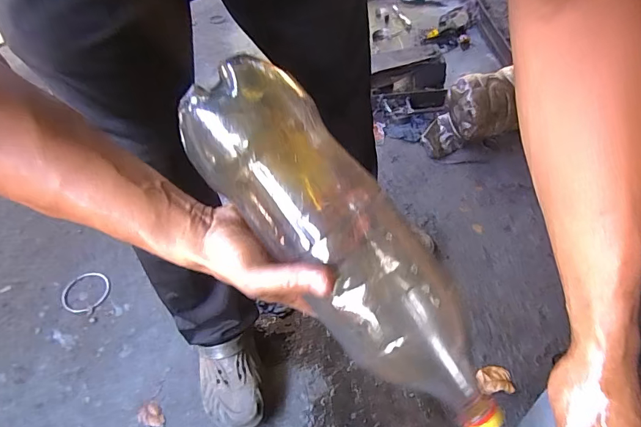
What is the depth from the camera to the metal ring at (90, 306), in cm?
93.5
